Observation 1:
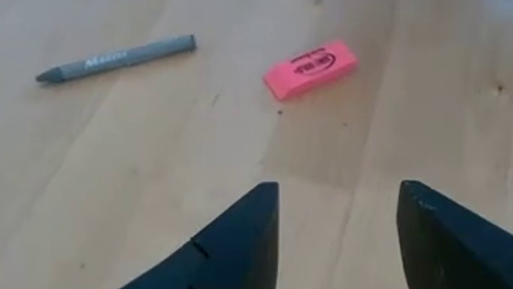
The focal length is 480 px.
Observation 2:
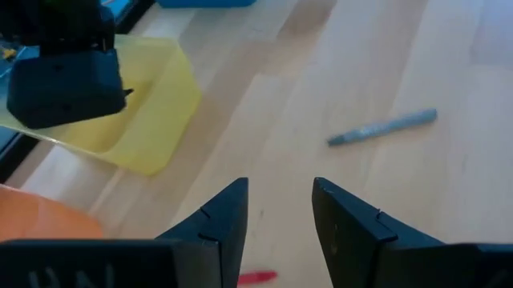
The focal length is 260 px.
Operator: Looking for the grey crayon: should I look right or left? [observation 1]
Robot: left
